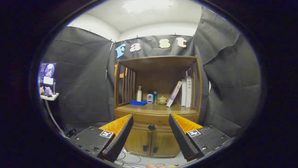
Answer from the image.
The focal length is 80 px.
Calculate the distance from the white pump bottle at pixel (139, 94) to the book at pixel (174, 94). [mm] Digits only. 355
please estimate depth for the white pump bottle at pixel (139, 94)
[mm] Digits only. 753
How much distance separates the camera from the book at pixel (174, 94)? [mm] Digits only. 559
Which one is more distant from the lens: the countertop at pixel (158, 108) or the drawer at pixel (151, 123)? countertop
